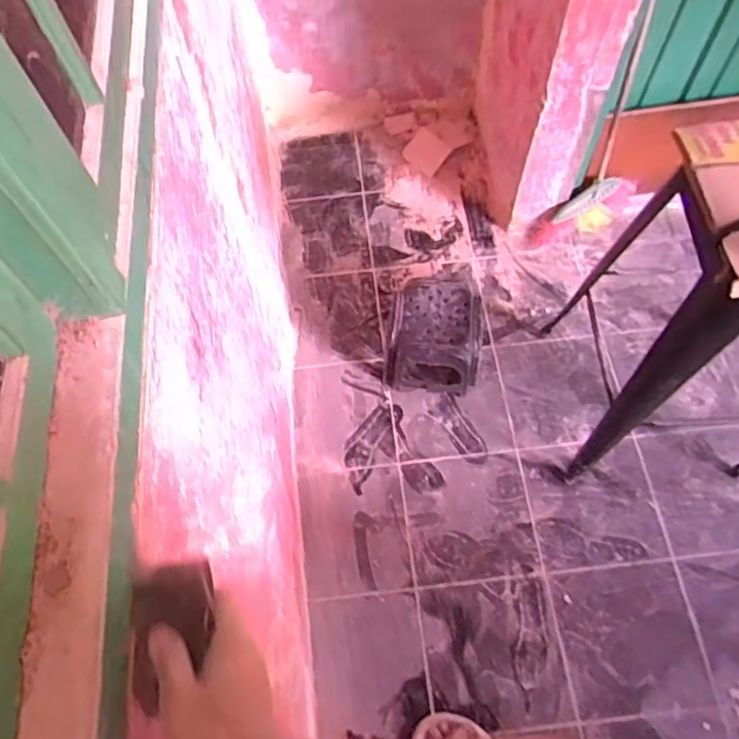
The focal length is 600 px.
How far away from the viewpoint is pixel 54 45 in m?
0.497

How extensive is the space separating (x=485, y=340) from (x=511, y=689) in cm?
84.1

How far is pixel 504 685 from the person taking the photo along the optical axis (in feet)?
4.283

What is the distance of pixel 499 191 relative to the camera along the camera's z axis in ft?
5.795

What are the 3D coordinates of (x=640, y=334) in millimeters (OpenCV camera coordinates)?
(770, -99, 1705)

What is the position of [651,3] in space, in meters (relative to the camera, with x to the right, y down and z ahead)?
(0.604, -0.783, 1.281)

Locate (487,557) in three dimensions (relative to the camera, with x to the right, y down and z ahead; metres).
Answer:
(0.280, 0.446, 1.423)

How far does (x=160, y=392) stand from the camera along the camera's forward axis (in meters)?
0.583

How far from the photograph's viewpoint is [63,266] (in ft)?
1.465

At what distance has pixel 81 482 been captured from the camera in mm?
451

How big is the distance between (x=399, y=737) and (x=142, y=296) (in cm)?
113.4

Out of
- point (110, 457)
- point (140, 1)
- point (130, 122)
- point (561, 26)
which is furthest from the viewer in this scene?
point (561, 26)

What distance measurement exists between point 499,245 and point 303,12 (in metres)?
0.868

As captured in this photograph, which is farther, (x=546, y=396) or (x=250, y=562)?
(x=546, y=396)

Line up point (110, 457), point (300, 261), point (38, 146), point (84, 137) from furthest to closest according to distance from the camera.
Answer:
point (300, 261), point (84, 137), point (110, 457), point (38, 146)

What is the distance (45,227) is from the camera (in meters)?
0.415

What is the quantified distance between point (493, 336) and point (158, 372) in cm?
120.7

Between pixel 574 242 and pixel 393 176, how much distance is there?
2.003ft

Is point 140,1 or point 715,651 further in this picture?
point 715,651

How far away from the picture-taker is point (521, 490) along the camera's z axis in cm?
148.7

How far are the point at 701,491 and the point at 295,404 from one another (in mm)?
1069

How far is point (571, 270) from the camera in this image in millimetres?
1762

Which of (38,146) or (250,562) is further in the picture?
(250,562)
